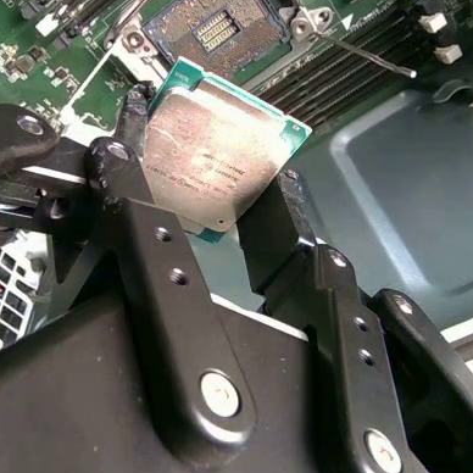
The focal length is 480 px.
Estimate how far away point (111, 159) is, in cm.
11.5
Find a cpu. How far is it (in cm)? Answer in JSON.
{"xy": [223, 156], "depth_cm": 14.4}
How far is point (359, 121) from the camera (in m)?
0.28
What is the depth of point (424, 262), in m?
0.19
